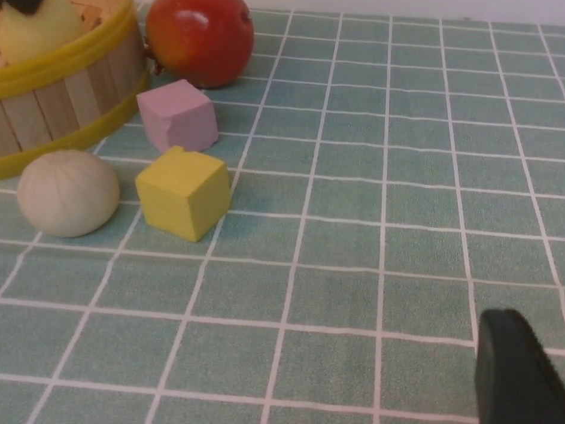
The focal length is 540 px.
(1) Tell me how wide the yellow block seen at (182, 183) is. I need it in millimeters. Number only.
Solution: 53
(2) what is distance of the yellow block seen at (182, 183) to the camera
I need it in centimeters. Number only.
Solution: 29.0
